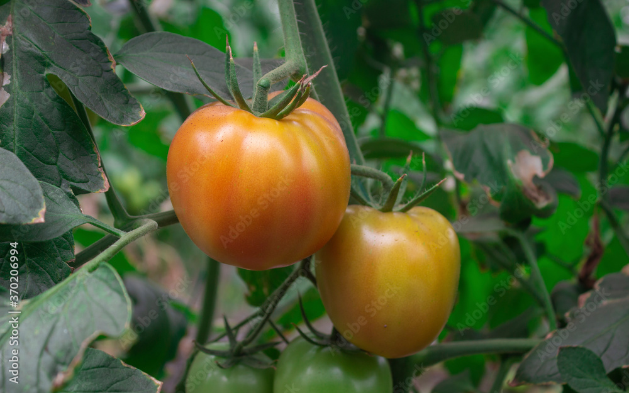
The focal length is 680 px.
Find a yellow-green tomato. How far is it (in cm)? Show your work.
Location: (390, 278)
Opposite edges: (371, 352), (411, 209)
Span in pixels = √((411 - 371)² + (352 - 209)²) = 148 px
True span ≈ 6.4 cm
Distance from the camera = focal length · true span / span in pixels = 680 · 6.4 / 148 = 29.4 cm
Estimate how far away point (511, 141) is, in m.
0.391
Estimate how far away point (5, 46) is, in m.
0.269
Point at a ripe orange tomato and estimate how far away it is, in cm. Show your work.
Location: (258, 183)
Opposite edges: (168, 183), (349, 183)
Span in pixels = 349 - 168 = 181 px
True span ≈ 6.8 cm
Distance from the camera = focal length · true span / span in pixels = 680 · 6.8 / 181 = 25.5 cm
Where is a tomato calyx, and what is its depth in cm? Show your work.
Location: (259, 89)
Opposite edges: (195, 73), (304, 100)
Span in pixels = √((304 - 195)² + (100 - 73)²) = 112 px
True span ≈ 4.3 cm
Distance from the camera = focal length · true span / span in pixels = 680 · 4.3 / 112 = 26.1 cm
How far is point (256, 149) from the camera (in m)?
0.248
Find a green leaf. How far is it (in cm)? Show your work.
Location: (177, 66)
Opposite edges: (120, 49), (252, 83)
Span in pixels = √((252 - 120)² + (83 - 49)²) = 136 px
True span ≈ 5.9 cm
Distance from the camera = focal length · true span / span in pixels = 680 · 5.9 / 136 = 29.5 cm
